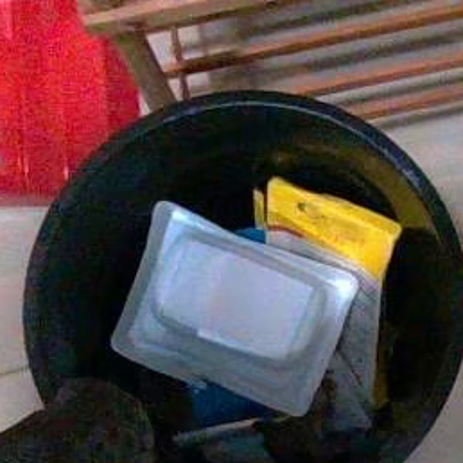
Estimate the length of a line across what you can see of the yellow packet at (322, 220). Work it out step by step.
Physical size ≈ 10.5 cm
Edges: (265, 193), (392, 253)
Size in the image = √((392 − 265)² + (253 − 193)²) = 140 px
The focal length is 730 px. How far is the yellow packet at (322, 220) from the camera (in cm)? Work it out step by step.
Depth = focal length × physical size ÷ size in the image = 730 × 10.5 ÷ 140 = 54.8 cm
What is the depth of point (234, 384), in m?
0.528
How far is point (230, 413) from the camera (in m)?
0.557
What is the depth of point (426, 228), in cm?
48.4
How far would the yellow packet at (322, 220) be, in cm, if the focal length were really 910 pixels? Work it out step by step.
Depth = focal length × physical size ÷ size in the image = 910 × 10.5 ÷ 140 = 68.2 cm
